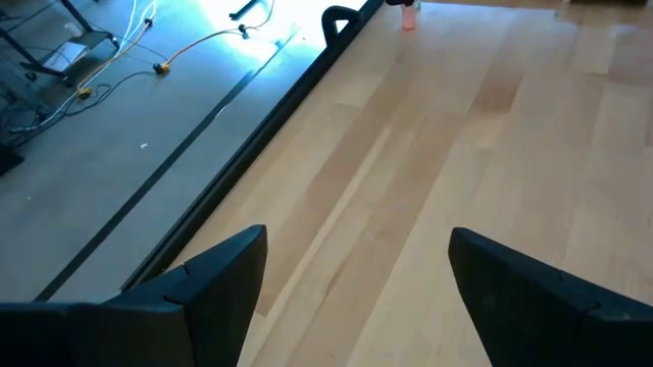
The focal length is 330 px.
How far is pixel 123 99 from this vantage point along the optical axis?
94.01 inches

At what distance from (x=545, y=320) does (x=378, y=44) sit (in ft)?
1.901

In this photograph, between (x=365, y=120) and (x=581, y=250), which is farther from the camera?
(x=365, y=120)

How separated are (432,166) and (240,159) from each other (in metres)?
0.257

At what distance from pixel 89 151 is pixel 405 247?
2.422 meters

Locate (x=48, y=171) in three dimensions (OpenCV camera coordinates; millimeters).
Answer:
(-1791, -95, 2079)

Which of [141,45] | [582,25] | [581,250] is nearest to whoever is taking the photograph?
[581,250]

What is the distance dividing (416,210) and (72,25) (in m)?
3.824

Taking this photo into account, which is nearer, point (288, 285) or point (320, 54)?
point (288, 285)

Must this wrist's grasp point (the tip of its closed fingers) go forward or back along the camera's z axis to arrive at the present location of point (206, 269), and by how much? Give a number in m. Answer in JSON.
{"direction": "back", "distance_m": 0.036}

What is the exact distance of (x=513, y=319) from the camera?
0.246 ft

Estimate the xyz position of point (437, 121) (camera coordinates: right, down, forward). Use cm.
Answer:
(14.4, -8.7, 44.1)

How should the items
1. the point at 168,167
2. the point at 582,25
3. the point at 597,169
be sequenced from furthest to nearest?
the point at 168,167, the point at 582,25, the point at 597,169

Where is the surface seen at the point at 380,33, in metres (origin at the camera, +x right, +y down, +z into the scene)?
(0.091, -0.278, 0.594)

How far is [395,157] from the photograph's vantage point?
16.61 inches

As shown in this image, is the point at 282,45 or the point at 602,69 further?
the point at 282,45

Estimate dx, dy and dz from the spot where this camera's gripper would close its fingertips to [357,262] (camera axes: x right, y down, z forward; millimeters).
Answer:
(20, 62, 242)

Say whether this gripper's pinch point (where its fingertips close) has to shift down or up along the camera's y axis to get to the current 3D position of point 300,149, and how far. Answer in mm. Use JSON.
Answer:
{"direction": "up", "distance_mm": 72}

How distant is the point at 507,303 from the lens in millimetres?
77

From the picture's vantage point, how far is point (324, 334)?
316 mm

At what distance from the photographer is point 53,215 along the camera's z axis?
6.009ft

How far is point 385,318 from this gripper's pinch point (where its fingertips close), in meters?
0.233

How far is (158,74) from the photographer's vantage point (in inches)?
97.78

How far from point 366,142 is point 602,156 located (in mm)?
267

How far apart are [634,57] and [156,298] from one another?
60.4cm

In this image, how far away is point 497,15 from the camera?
1.797ft

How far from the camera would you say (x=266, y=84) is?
211.9cm
